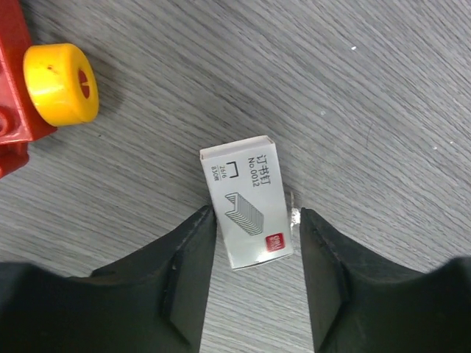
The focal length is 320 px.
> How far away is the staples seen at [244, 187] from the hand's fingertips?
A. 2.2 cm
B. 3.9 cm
A.
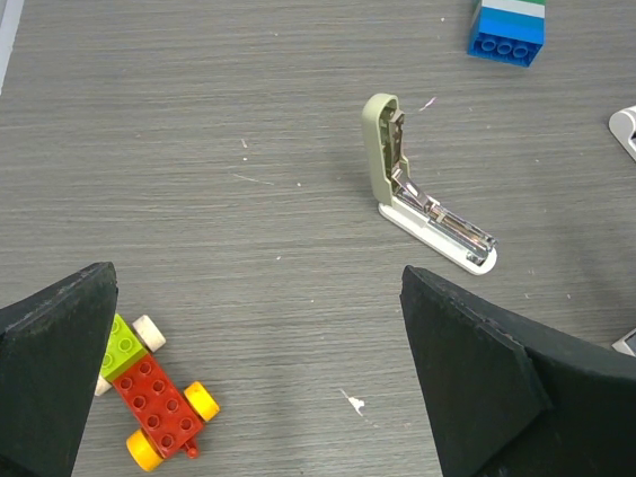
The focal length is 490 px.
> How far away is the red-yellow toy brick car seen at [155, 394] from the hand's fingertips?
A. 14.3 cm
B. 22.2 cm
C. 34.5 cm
B.
